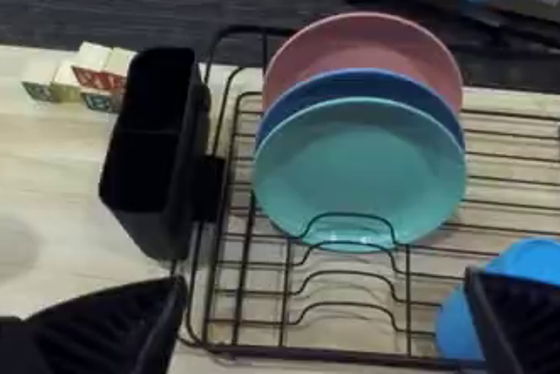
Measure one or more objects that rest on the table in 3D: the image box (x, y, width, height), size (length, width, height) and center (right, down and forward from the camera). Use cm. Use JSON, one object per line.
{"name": "wooden letter block", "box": [73, 42, 39, 48], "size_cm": [3.4, 3.0, 6.0], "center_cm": [-17.7, -10.5, 63.1]}
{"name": "wooden letter block", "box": [22, 59, 36, 44], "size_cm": [3.3, 2.8, 3.0], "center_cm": [-23.7, -10.4, 64.7]}
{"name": "wooden letter block", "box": [51, 59, 30, 44], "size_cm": [2.9, 2.4, 3.0], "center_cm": [-21.1, -10.2, 64.6]}

